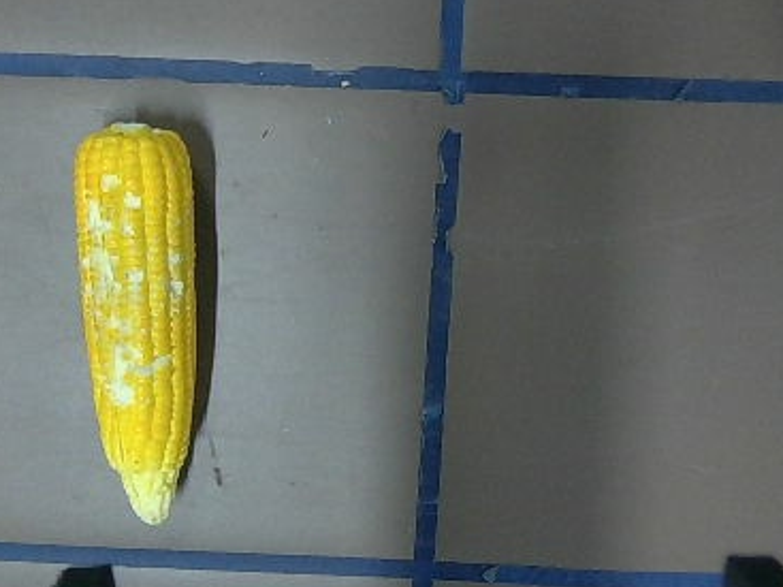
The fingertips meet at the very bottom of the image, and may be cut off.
forward distance from fingertips along the tool axis to the corn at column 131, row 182: 250 mm.
L/R of the corn w.r.t. gripper: Left.
the corn vertical alignment error from the gripper's centerline, hand camera: 49 mm up.
